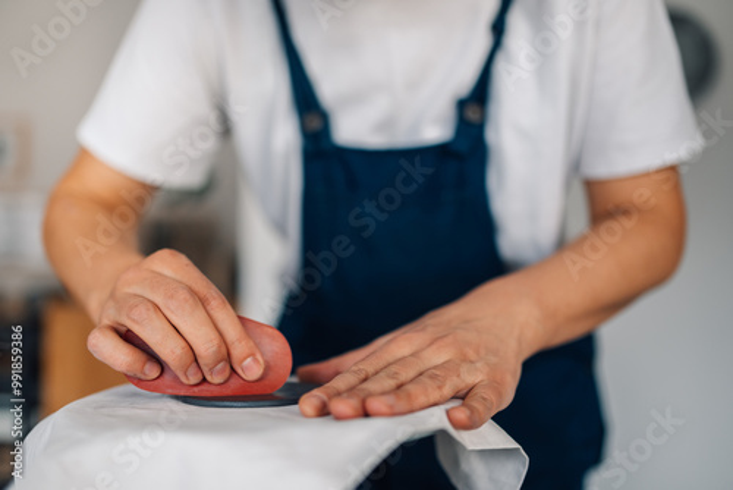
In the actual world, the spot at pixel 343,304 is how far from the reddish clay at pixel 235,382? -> Approx. 0.279m.
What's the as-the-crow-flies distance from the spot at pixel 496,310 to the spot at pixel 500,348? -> Approx. 0.038m.
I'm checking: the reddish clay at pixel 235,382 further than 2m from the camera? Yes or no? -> No.
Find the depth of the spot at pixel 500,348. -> Approx. 0.770m.
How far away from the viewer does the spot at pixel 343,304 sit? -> Approx. 1.002m.
